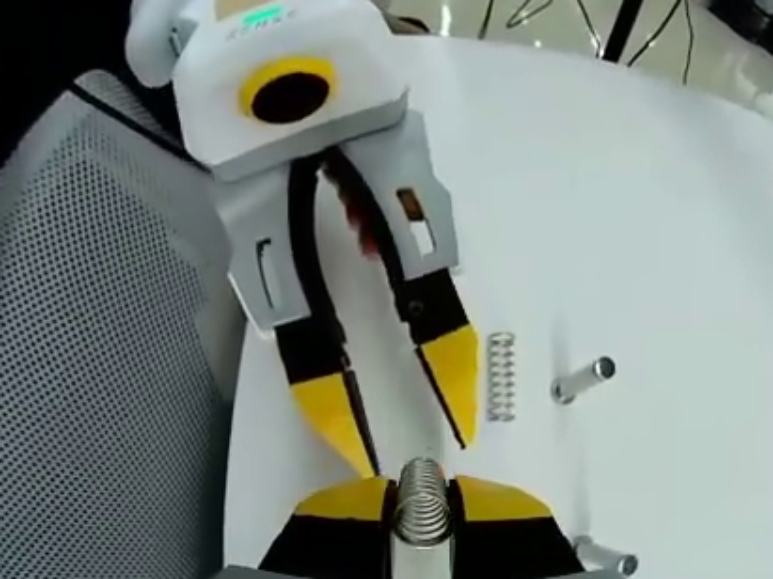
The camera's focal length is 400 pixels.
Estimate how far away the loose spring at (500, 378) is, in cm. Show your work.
Physical size ≈ 5.5 cm
Edge pixels: (500, 331), (500, 422)
Size in the image = 422 - 331 = 91 px
Depth = focal length * physical size / size in the image = 400 * 5.5 / 91 = 24.2 cm
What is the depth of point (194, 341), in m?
0.23
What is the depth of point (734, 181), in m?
0.31
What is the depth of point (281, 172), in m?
0.13
